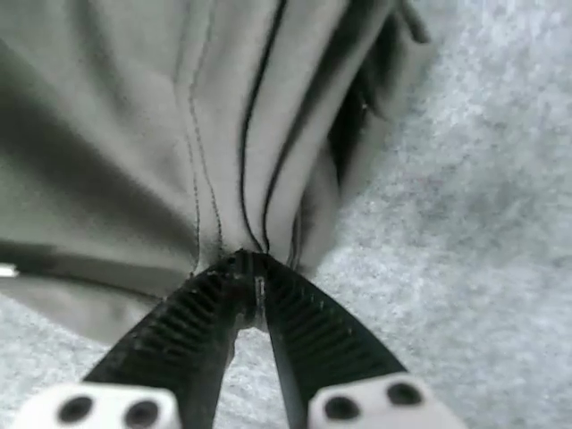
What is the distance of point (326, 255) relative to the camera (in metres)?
0.128

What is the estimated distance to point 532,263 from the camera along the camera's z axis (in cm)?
12.5

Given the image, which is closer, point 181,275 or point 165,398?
point 165,398

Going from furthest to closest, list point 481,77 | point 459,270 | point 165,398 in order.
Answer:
1. point 459,270
2. point 481,77
3. point 165,398

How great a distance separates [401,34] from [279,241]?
65 mm

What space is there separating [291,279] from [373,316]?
0.137 ft

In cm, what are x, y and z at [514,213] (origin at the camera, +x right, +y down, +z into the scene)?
(6.7, 0.1, 11.7)

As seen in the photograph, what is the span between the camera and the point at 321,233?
12.0 centimetres

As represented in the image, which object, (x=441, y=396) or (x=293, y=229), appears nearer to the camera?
(x=293, y=229)

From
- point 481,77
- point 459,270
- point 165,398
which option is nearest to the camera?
point 165,398

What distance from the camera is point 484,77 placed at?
0.098m

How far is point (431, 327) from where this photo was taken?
141mm

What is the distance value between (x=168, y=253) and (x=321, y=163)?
6.3 centimetres

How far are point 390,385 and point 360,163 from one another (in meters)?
0.055

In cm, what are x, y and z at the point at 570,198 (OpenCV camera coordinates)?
(8.1, -0.3, 11.4)

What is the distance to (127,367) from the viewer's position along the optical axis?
0.274ft

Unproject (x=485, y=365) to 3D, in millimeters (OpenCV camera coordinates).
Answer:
(75, 57, 149)

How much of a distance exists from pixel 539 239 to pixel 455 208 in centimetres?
2.8

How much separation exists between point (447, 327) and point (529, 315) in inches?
1.05

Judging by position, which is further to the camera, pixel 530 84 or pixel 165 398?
pixel 530 84

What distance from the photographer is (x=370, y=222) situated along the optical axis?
122mm

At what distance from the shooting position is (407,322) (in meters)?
0.141

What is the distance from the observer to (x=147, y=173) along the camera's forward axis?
0.408 ft
